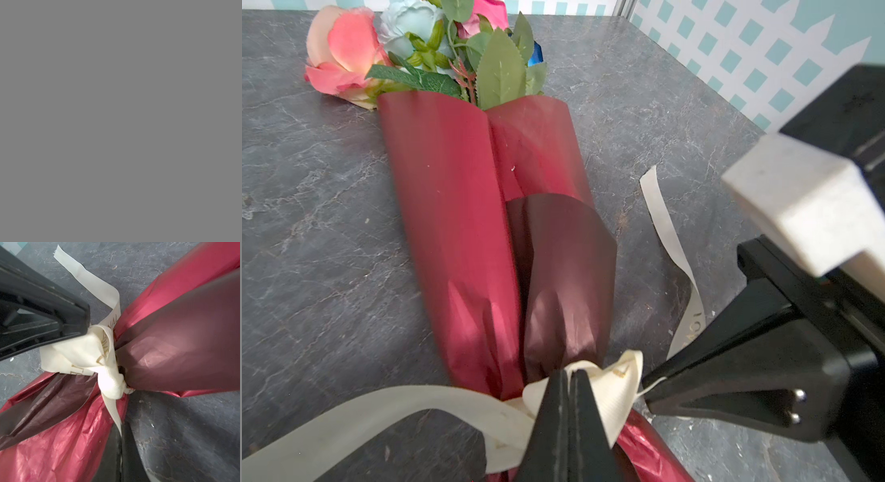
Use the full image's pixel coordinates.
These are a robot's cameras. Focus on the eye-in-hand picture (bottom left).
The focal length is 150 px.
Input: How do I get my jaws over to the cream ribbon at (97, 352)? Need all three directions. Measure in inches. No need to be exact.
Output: 0 inches to the left, then 2 inches up, then 0 inches forward
